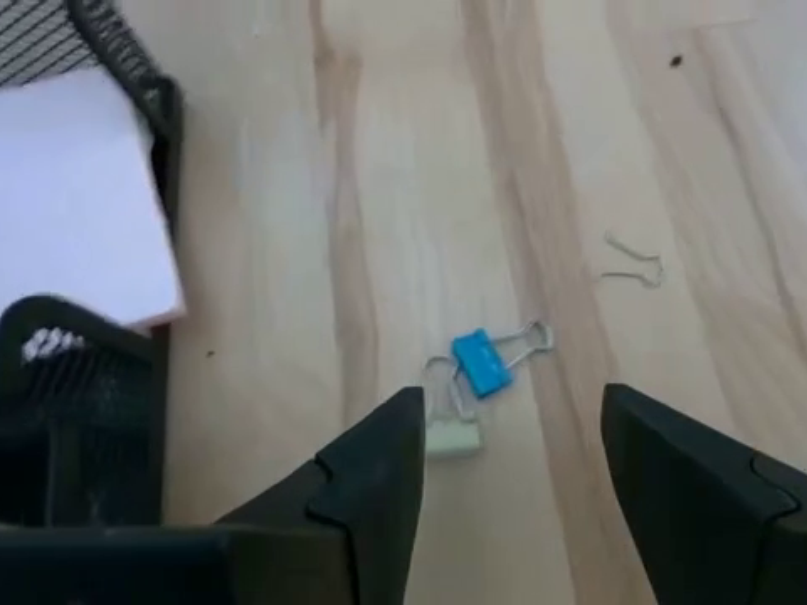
[request] Moving forward 13mm along where it's aimed, does the hand stay short of the blue clip at <483, 362>? Reply YES or NO.
[reply] YES.
